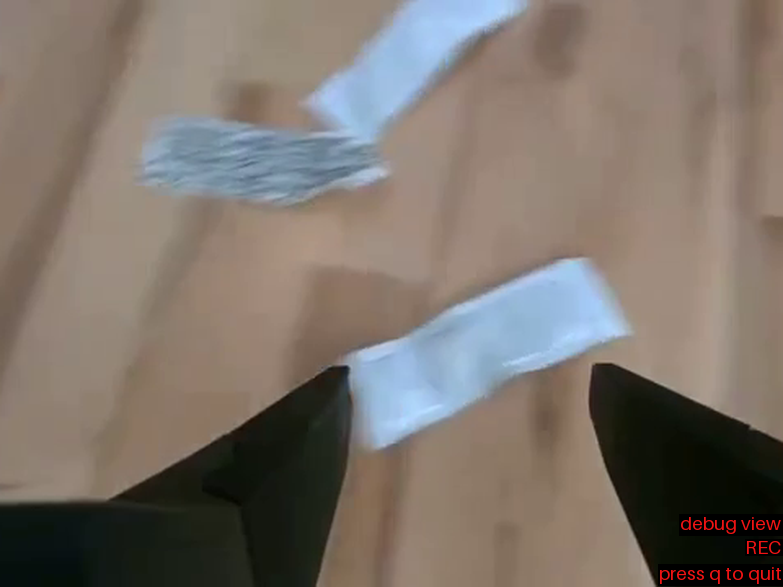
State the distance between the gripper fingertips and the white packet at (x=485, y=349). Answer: 52 mm
